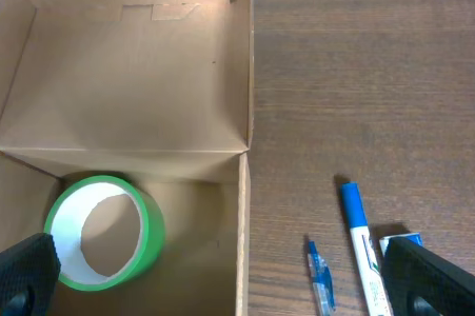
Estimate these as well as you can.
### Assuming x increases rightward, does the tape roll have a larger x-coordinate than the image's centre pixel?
No

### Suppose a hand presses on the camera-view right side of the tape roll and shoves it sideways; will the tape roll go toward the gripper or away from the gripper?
Away from the gripper

